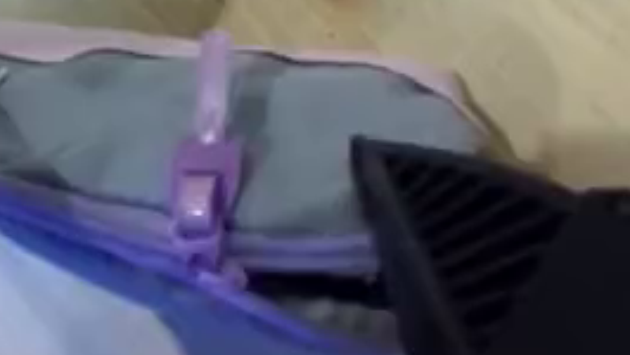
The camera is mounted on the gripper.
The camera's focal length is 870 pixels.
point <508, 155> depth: 0.281 metres
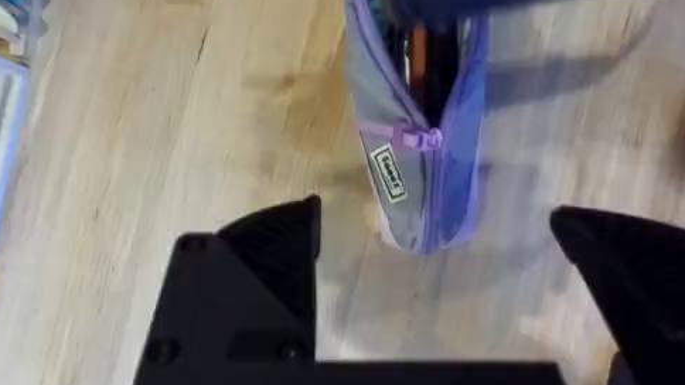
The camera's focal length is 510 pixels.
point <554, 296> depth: 0.399 metres
